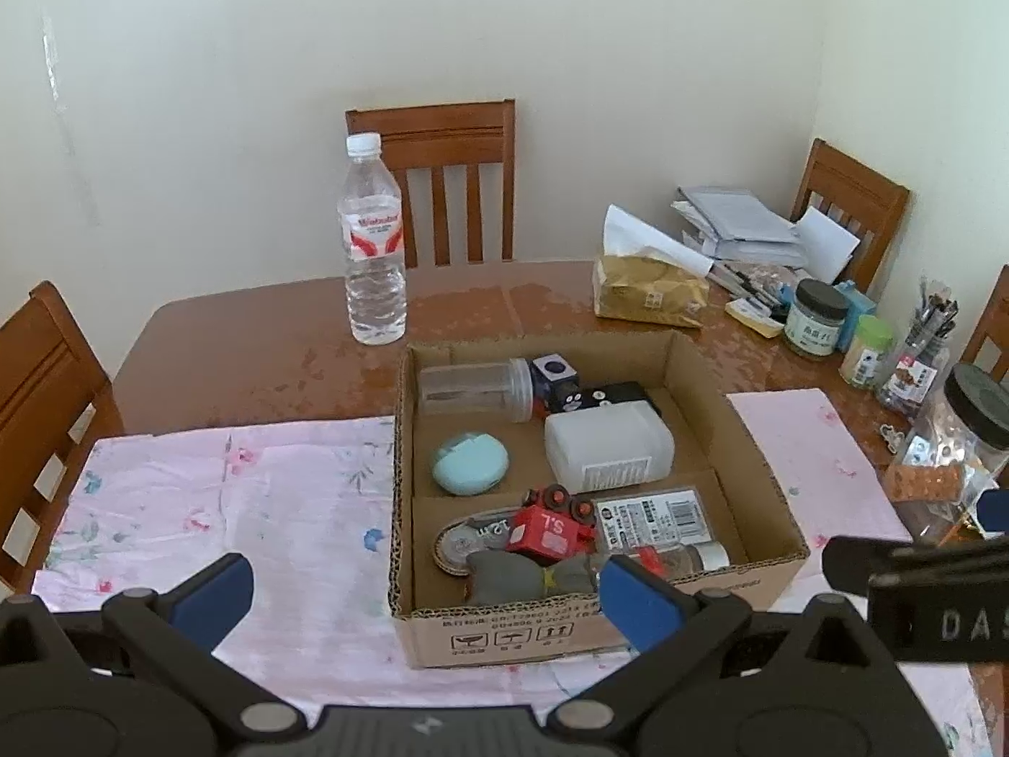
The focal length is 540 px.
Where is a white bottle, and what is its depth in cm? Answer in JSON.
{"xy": [370, 199], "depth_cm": 47.0}
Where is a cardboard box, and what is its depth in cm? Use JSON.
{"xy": [719, 457], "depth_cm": 38.0}
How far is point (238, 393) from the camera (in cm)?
52.9
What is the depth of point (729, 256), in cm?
105.5
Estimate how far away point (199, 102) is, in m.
1.014
